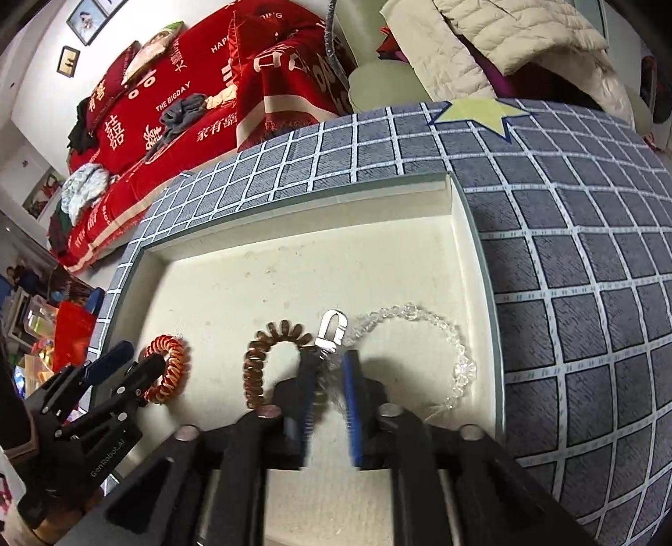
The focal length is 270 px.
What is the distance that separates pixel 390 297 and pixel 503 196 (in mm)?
111

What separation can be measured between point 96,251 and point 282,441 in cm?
214.4

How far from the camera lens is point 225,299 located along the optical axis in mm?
186

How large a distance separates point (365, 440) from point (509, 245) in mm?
138

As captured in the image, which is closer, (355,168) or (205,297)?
(205,297)

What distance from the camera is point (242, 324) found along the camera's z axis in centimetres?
16.9

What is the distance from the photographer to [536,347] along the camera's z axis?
4.11 inches

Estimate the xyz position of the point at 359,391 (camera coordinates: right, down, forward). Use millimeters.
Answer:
(8, 39, 84)

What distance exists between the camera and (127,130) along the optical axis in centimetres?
122.5

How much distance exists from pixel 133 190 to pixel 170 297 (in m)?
1.249

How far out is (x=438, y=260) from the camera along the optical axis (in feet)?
0.488

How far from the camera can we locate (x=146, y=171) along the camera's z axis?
0.971 metres

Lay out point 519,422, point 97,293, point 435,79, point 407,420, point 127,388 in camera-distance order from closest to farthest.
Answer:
point 407,420
point 519,422
point 127,388
point 435,79
point 97,293

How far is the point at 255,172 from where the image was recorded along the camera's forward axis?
0.278m

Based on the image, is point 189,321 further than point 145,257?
No

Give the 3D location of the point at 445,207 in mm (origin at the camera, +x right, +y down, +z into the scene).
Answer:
(69, -42, 157)

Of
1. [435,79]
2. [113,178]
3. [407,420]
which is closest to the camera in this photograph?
[407,420]

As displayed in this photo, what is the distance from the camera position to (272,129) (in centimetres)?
70.1

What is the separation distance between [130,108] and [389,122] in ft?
6.210

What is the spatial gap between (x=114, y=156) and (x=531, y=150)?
2.298 meters

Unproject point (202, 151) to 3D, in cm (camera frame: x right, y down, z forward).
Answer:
(-49.1, -46.3, 84.8)

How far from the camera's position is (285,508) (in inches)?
3.86

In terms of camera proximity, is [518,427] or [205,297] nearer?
[518,427]
